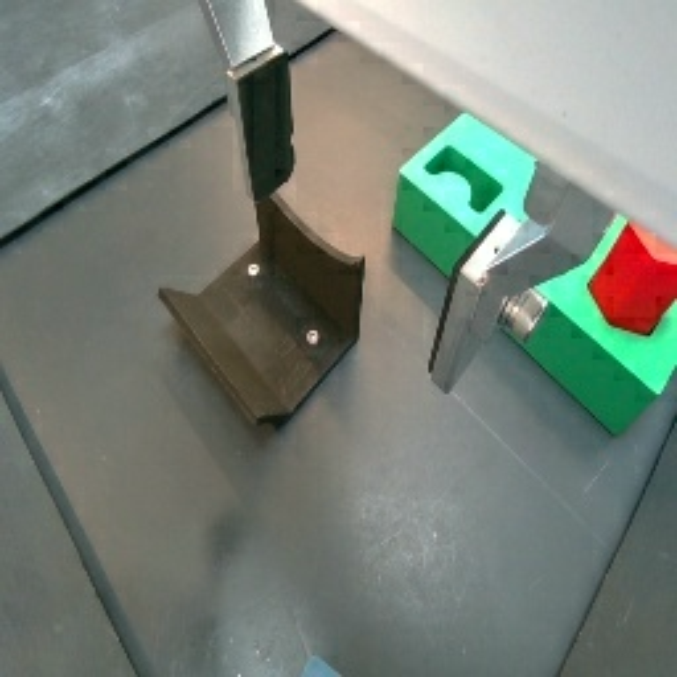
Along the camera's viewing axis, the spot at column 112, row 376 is 329 mm out.
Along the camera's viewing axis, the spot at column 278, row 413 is 298 mm out.
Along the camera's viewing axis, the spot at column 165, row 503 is 287 mm out.
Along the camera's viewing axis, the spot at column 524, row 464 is 299 mm out.
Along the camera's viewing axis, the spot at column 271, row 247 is 365 mm out.
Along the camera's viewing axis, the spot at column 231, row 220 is 404 mm out.
